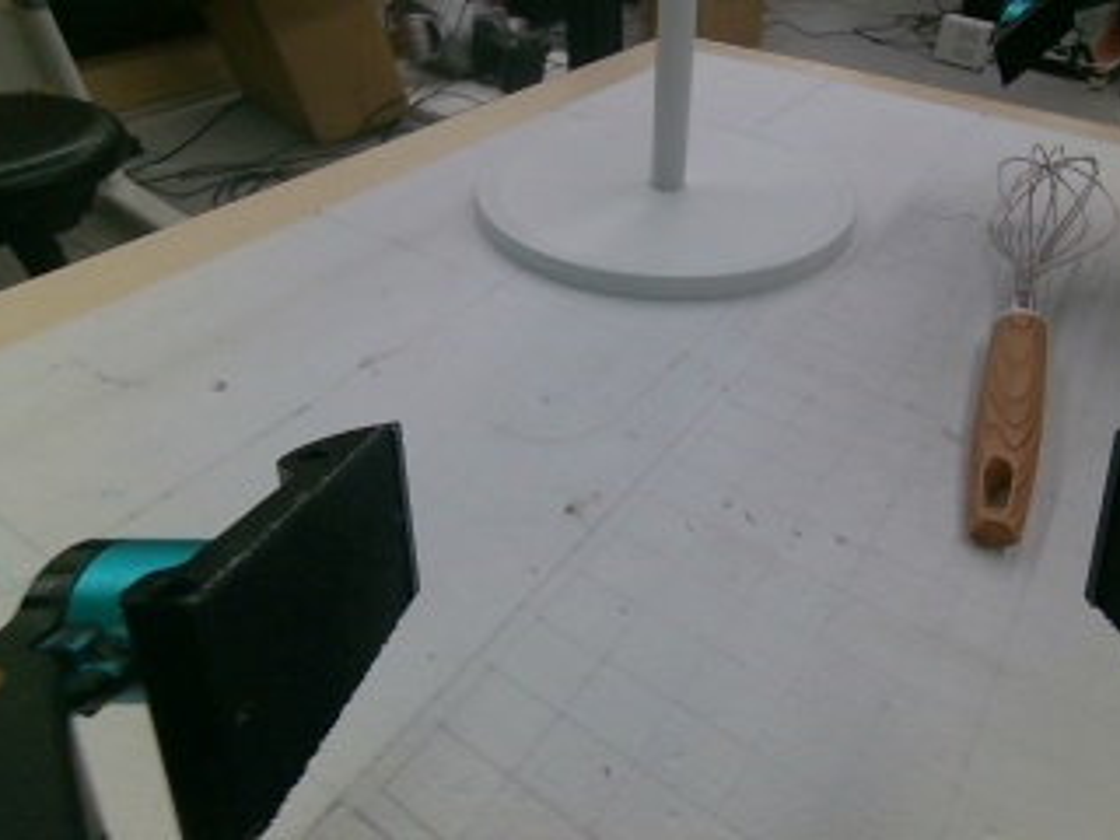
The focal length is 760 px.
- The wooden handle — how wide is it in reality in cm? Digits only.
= 2.3
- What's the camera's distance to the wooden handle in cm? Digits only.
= 28.6
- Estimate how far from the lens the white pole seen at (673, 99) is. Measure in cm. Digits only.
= 39.3
